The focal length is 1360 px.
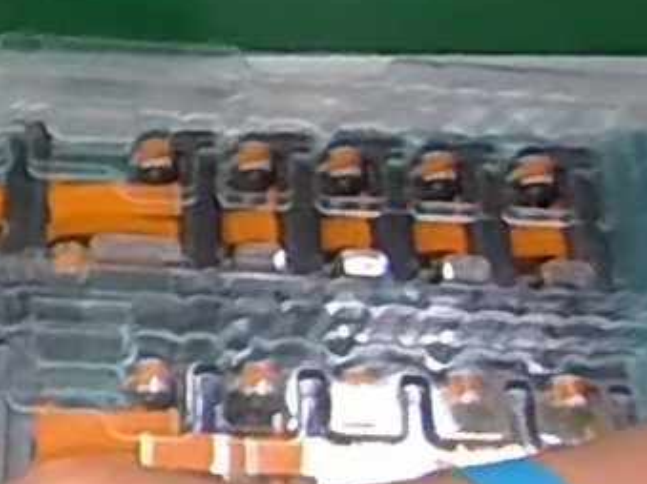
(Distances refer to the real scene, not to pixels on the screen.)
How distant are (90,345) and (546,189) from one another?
0.17m

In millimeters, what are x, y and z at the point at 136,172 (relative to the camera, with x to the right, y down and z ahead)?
(-66, -24, 477)

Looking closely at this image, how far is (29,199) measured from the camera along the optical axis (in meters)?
0.46

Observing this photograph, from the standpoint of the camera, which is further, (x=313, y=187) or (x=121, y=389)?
(x=313, y=187)

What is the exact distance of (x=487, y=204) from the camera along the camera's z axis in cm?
49.1

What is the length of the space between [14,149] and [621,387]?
21.8 cm

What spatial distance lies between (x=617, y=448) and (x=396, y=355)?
0.391 feet

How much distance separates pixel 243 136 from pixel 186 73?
3.0 cm

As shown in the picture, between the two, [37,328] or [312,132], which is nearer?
[37,328]

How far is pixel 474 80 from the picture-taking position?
19.43 inches

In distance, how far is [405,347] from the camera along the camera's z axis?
0.45m

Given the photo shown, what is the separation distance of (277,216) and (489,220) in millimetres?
74

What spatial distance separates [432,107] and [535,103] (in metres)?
0.04

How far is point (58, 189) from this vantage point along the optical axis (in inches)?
18.30

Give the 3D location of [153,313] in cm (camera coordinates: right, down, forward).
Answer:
(-5.5, 2.3, 43.8)

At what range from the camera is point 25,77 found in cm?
46.9

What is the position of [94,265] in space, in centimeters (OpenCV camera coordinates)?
(-7.5, 0.8, 44.4)

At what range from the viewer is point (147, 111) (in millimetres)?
478

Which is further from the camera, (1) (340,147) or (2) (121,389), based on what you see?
(1) (340,147)

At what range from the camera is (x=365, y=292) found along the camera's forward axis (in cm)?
45.4

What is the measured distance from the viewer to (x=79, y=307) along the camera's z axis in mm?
436
